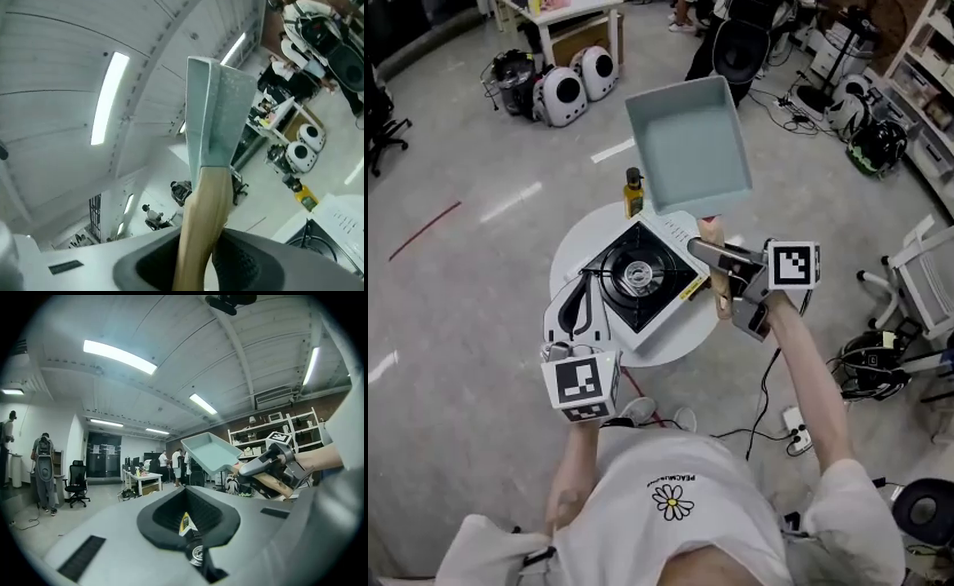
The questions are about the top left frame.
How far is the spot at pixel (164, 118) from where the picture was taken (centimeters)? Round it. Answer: 335 cm.
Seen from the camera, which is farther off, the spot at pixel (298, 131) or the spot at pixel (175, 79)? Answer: The spot at pixel (175, 79).
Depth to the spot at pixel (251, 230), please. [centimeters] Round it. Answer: 137 cm.
